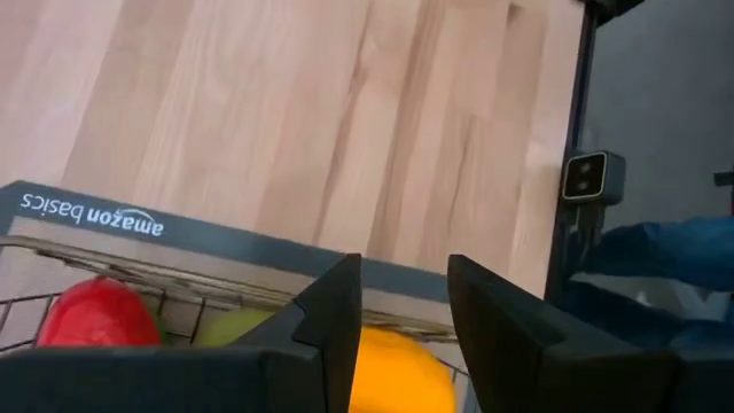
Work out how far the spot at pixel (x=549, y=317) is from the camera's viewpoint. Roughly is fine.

The depth at the spot at pixel (x=549, y=317) is 7 centimetres.

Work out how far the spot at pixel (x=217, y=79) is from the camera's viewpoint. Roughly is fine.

The photo places the spot at pixel (x=217, y=79) at a depth of 30 centimetres.

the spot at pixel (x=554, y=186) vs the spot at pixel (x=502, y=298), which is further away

In terms of distance to the camera, between the spot at pixel (x=554, y=186) and the spot at pixel (x=502, y=298) the larger belongs to the spot at pixel (x=554, y=186).

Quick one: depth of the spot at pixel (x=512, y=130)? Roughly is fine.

In this image, the depth of the spot at pixel (x=512, y=130) is roughly 37 centimetres.

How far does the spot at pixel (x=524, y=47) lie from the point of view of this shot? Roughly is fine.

The depth at the spot at pixel (x=524, y=47) is 38 centimetres.

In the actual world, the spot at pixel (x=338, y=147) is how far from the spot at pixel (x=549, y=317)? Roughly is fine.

Between the spot at pixel (x=338, y=147) and the spot at pixel (x=549, y=317), the distance is 27 centimetres.

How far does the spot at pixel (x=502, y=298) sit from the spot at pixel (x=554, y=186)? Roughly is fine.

In the real scene, the spot at pixel (x=554, y=186) and the spot at pixel (x=502, y=298) are separated by 34 centimetres, point to point.

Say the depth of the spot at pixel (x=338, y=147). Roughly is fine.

The depth at the spot at pixel (x=338, y=147) is 32 centimetres.

